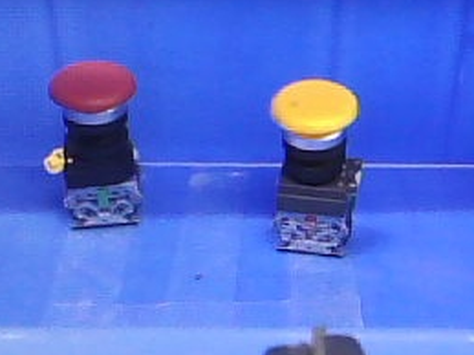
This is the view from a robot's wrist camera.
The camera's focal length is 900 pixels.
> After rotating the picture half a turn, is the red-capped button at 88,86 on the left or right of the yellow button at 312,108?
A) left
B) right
B
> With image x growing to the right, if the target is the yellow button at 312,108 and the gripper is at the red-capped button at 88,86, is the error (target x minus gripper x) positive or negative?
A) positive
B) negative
A
